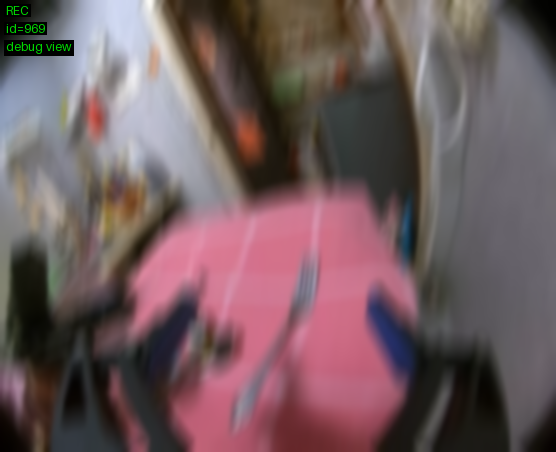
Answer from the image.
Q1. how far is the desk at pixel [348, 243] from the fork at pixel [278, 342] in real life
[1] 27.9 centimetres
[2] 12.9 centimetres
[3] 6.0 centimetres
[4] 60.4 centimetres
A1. 2

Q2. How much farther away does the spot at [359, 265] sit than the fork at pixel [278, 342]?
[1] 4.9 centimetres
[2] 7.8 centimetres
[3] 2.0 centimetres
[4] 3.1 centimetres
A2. 4

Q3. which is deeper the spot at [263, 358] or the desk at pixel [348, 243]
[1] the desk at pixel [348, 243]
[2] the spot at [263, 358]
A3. 1

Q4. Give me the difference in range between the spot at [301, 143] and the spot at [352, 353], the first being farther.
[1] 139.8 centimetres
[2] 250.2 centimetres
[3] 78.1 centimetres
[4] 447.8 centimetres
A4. 1

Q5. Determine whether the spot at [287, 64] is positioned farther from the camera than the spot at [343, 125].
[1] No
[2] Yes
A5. 2

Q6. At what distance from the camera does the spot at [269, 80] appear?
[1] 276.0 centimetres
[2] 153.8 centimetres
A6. 2

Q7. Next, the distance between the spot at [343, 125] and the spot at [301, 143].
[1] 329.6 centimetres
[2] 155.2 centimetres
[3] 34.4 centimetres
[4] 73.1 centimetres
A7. 4

